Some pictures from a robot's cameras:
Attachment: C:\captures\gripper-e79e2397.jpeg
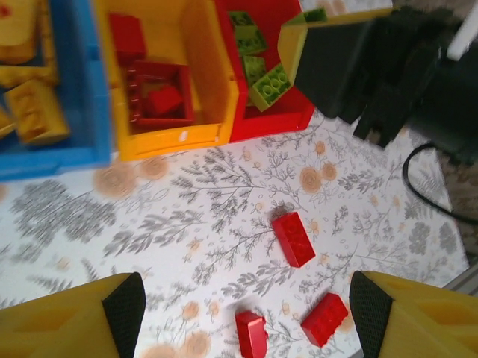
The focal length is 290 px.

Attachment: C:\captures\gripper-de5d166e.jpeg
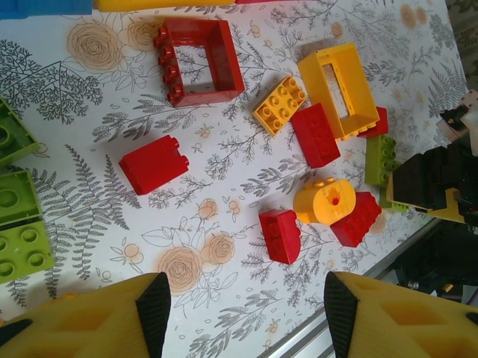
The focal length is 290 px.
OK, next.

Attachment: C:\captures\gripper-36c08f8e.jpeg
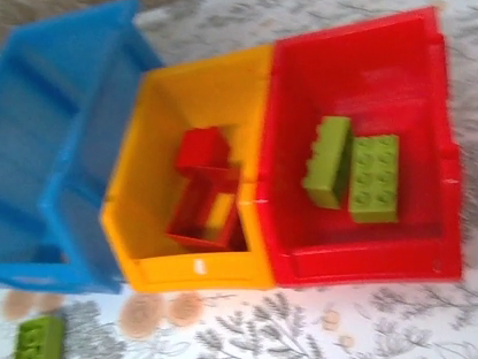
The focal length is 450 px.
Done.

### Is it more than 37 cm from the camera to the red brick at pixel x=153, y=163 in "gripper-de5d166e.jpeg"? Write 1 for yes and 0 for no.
0

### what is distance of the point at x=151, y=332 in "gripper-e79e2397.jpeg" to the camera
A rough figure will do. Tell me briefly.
The point at x=151, y=332 in "gripper-e79e2397.jpeg" sits 29 cm from the camera.

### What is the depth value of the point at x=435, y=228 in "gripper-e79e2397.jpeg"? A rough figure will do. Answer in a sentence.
The point at x=435, y=228 in "gripper-e79e2397.jpeg" has a depth from the camera of 55 cm.

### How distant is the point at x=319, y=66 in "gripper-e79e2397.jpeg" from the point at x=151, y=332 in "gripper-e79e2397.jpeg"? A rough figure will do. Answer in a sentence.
As the crow flies, the point at x=151, y=332 in "gripper-e79e2397.jpeg" to the point at x=319, y=66 in "gripper-e79e2397.jpeg" is 29 cm.

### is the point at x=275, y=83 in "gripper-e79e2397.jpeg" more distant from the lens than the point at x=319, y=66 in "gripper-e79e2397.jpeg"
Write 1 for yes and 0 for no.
1

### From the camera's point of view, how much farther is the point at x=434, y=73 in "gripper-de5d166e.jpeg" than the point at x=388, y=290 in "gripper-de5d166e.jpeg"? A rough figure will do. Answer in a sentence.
Subtracting the depth of the point at x=388, y=290 in "gripper-de5d166e.jpeg" from that of the point at x=434, y=73 in "gripper-de5d166e.jpeg" gives 40 cm.

